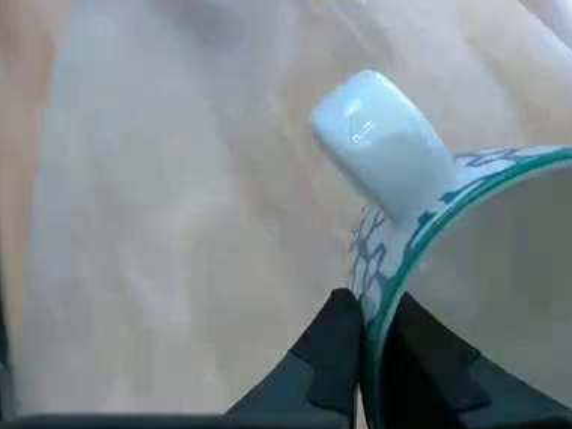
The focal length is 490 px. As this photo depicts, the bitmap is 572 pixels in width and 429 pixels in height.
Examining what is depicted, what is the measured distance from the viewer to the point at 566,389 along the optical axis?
11.3 centimetres

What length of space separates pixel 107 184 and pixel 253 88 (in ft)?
0.358

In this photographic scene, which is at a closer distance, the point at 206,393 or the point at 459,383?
the point at 459,383

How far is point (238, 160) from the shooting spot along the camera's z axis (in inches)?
11.63

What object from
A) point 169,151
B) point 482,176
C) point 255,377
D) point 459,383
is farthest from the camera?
point 169,151

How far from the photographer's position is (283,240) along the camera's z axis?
0.259m

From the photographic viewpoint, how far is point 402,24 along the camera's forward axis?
1.081 ft

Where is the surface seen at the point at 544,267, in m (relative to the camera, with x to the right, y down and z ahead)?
(0.064, 0.013, 0.114)

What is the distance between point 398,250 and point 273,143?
21.5 cm

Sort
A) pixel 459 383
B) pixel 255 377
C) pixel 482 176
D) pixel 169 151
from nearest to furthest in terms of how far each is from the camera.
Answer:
pixel 459 383
pixel 482 176
pixel 255 377
pixel 169 151

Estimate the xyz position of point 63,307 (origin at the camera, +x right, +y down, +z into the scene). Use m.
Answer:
(-0.115, 0.049, 0.265)

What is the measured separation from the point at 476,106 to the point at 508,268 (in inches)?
7.47

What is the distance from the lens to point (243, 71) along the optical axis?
1.102 feet

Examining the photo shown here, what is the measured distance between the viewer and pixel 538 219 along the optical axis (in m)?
0.112

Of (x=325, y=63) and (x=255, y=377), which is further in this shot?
(x=325, y=63)

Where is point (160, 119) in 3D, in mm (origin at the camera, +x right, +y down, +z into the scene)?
(-80, -61, 327)

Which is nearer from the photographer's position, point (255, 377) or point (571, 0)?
point (255, 377)

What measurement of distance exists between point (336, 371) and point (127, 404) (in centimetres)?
19.3

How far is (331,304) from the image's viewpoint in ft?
0.311

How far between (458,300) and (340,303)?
0.041 metres

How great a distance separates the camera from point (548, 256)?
0.114 m

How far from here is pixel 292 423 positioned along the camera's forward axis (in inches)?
1.39

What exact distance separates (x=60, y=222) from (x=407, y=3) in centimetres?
26.7
